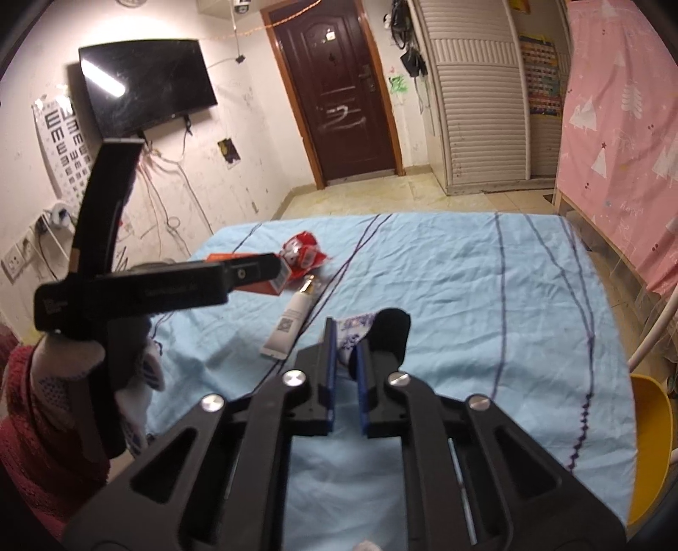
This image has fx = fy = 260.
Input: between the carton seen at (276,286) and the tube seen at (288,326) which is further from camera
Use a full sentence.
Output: Measured from the camera, the farther of the carton seen at (276,286) and the tube seen at (288,326) is the tube.
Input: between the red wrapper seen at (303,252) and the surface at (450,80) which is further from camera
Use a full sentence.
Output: Measured from the camera, the farther of the red wrapper seen at (303,252) and the surface at (450,80) is the surface at (450,80).
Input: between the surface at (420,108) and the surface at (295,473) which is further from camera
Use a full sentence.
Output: Measured from the camera, the farther of the surface at (420,108) and the surface at (295,473) is the surface at (420,108).
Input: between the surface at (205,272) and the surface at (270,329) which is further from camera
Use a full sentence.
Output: Measured from the camera, the farther of the surface at (205,272) and the surface at (270,329) is the surface at (270,329).
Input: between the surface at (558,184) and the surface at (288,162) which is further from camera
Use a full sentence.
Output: Measured from the camera, the farther of the surface at (558,184) and the surface at (288,162) is the surface at (288,162).
